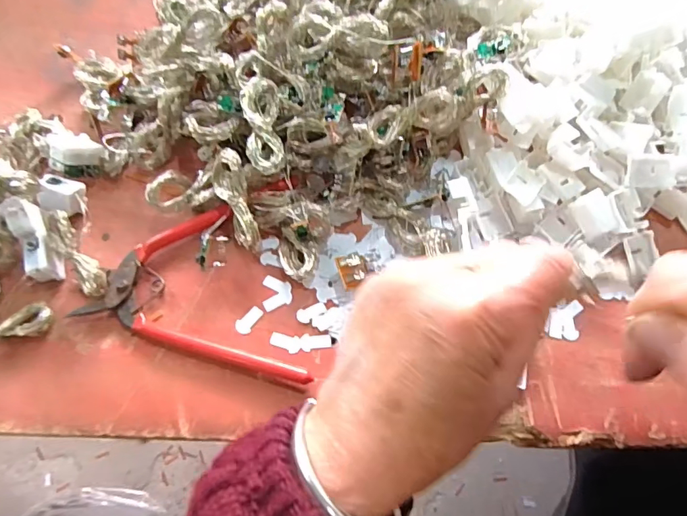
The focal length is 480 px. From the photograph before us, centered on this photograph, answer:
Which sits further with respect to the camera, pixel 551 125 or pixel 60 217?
pixel 551 125

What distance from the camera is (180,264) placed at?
0.974 ft

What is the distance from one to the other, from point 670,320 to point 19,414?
0.995 ft

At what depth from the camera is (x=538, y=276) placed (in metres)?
0.168

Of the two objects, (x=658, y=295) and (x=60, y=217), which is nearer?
(x=658, y=295)

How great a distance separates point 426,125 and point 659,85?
0.155m

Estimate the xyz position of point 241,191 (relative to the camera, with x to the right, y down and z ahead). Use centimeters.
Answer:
(-6.1, -4.0, 28.8)

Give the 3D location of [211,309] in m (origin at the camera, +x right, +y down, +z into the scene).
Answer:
(-0.078, 0.030, 0.283)

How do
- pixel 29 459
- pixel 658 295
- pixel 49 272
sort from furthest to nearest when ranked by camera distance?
pixel 29 459, pixel 49 272, pixel 658 295

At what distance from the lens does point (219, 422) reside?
25.6 centimetres

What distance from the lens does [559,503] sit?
717 mm

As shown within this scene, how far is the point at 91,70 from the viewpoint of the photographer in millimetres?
331

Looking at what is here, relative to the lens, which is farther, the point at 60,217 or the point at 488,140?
the point at 488,140

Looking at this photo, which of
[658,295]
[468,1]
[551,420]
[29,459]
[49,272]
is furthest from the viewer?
[29,459]

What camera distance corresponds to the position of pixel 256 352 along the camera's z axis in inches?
10.68

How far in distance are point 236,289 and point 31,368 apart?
0.394ft

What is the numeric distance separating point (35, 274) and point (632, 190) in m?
0.358

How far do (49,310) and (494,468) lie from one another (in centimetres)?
68.4

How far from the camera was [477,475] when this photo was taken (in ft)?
2.426

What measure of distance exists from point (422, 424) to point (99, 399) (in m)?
0.188

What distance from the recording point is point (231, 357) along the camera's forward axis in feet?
0.883

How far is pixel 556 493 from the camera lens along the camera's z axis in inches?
28.54

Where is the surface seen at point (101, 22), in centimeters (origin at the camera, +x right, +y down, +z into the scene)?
(-19.8, -19.2, 39.3)
